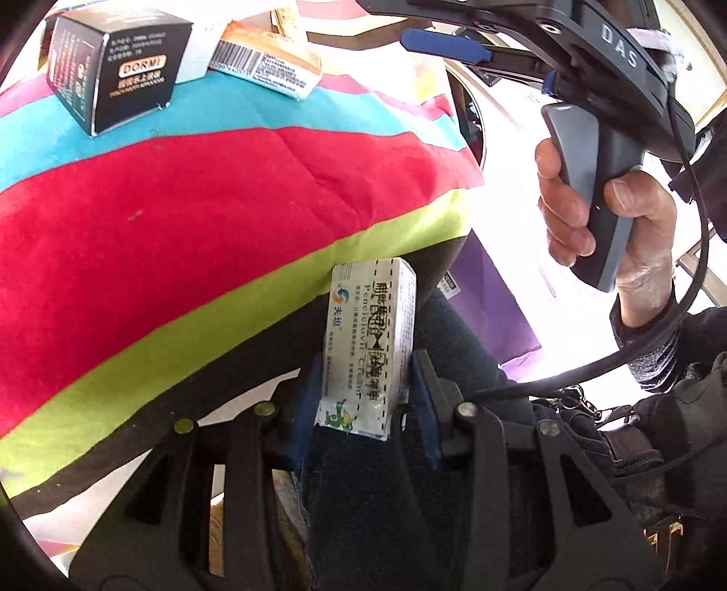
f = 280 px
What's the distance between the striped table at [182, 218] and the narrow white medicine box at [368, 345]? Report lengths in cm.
The distance is about 8.6 centimetres.

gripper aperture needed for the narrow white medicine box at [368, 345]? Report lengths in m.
Something like 0.038 metres.

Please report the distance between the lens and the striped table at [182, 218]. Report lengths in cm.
Its depth is about 8.0 centimetres.

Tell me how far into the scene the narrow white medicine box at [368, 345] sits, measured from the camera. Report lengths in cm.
It's 11.2 centimetres away.

